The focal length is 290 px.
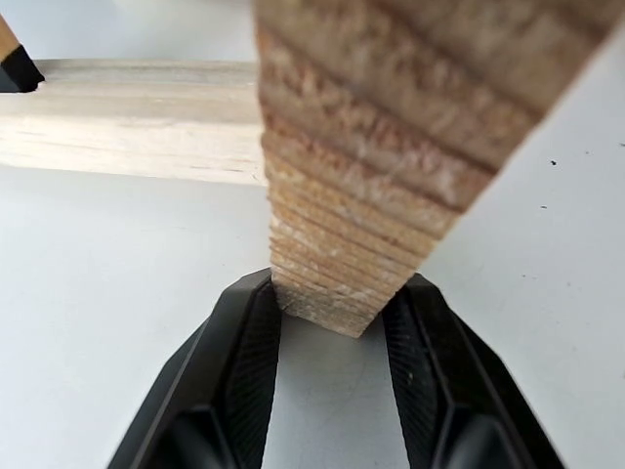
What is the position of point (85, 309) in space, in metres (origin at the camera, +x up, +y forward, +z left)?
(-0.018, 0.095, 0.076)

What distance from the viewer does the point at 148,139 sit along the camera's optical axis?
4.02 inches

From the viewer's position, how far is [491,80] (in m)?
0.032

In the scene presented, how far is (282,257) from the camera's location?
0.211ft

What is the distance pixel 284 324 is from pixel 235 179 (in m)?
0.058

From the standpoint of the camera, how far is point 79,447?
0.077 m

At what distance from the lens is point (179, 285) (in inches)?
3.86

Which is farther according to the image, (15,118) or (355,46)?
(15,118)

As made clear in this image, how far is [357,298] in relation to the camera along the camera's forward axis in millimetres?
69

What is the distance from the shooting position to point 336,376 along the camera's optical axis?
85 mm

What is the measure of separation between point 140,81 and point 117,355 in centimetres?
9.4

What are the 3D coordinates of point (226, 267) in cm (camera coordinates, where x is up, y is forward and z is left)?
(-0.5, 10.0, 3.3)

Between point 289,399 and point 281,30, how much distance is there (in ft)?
0.265

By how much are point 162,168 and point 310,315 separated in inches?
3.13

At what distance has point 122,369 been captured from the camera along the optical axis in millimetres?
86

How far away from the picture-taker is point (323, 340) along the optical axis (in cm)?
9.0

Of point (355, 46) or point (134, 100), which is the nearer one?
point (355, 46)

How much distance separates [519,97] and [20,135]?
15.2cm

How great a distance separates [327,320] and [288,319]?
0.51 inches

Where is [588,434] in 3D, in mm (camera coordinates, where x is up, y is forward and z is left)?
(-47, 75, -69)

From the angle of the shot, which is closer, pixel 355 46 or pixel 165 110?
pixel 355 46
